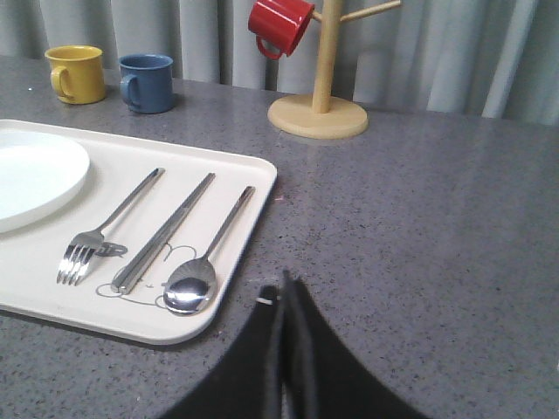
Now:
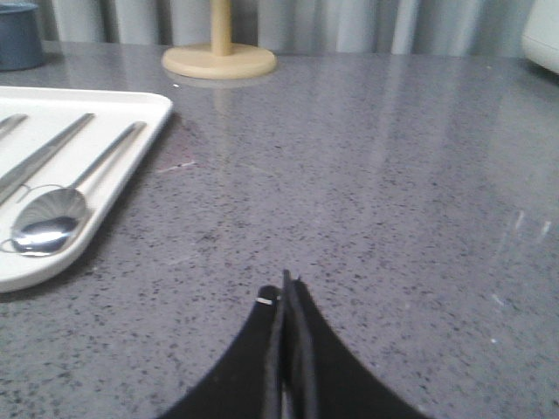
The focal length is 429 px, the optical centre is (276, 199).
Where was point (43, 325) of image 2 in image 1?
[187, 375]
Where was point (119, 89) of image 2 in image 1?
[232, 144]
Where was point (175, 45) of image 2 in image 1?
[278, 93]
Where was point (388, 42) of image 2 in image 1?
[480, 104]
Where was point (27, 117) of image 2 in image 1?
[165, 171]
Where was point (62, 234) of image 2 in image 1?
[198, 296]
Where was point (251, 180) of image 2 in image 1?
[337, 260]
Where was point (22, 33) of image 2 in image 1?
[160, 85]
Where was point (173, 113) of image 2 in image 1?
[276, 179]
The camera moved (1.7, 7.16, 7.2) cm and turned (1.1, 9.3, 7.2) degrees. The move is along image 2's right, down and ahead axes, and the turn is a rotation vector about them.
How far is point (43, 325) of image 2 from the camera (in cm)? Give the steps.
In image 1: (187, 375)
Lens distortion: small
Without the rotation = (187, 375) rotated by (-1.1, -9.3, -7.2) degrees = (135, 408)
Disparity in x = 135 − 43 = 92 px
Pixels from centre = 135 − 276 = -141 px
Depth = (focal length × move right − pixels from centre × move ahead) / disparity = (429 × 1.7 − (-141) × 7.2) / 92 = (729.3 − (-1015.2)) / 92 = 1744.5 / 92 = 19.0 cm
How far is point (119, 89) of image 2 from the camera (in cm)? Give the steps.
In image 1: (232, 144)
Lens distortion: small
Without the rotation = (232, 144) rotated by (-1.1, -9.3, -7.2) degrees = (154, 161)
Disparity in y = 161 − 89 = 72 px
Pixels from centre = 161 − 199 = -38 px
Depth = (focal length × move down − pixels from centre × move ahead) / disparity = (429 × 7.16 − (-38) × 7.2) / 72 = (3071.64 − (-273.6)) / 72 = 3345.24 / 72 = 46.5 cm
